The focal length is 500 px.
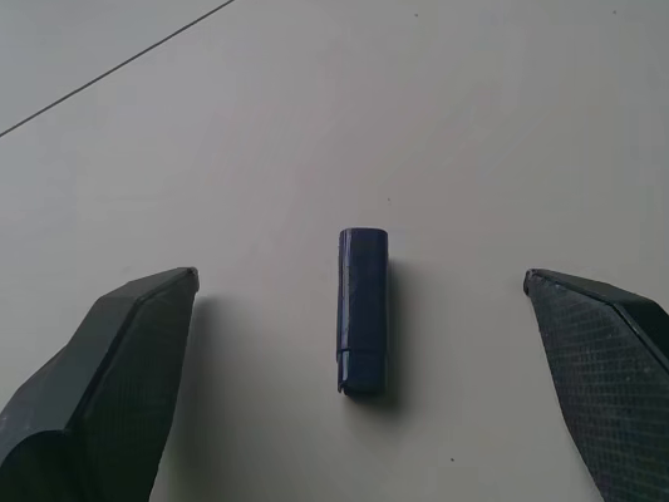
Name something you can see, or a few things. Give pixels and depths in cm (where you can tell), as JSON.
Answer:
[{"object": "table", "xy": [519, 94]}, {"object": "cap", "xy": [363, 309], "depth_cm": 9.6}]

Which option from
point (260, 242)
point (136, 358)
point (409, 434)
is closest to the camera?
point (136, 358)

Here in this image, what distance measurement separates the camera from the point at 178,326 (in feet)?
0.294

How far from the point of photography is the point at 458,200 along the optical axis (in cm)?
11.8

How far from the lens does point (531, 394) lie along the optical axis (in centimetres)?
9.3

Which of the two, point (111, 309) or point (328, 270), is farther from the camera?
point (328, 270)

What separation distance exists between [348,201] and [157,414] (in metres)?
0.064

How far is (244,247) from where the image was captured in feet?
0.367

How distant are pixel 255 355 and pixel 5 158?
9.6 cm

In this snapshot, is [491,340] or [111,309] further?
[491,340]

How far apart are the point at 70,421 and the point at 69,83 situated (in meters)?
0.130

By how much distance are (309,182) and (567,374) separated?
70 millimetres

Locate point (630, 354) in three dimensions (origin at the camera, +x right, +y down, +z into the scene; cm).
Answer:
(4.1, 1.4, 6.9)

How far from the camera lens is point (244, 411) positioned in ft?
0.303

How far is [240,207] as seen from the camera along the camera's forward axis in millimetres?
118

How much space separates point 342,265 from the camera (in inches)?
3.98

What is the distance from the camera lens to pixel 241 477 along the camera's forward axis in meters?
0.086

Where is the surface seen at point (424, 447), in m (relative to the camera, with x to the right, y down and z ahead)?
(0.016, 0.035, 0.089)
